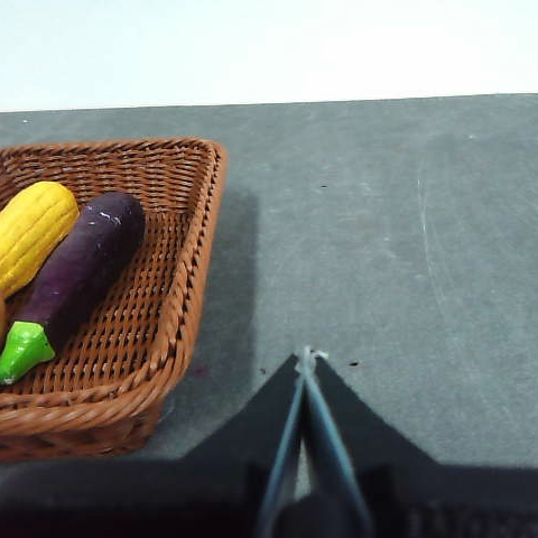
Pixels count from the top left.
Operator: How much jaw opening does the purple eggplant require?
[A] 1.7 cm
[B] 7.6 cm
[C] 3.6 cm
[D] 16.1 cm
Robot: C
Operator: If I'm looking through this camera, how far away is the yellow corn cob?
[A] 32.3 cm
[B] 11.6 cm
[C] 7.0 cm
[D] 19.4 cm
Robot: A
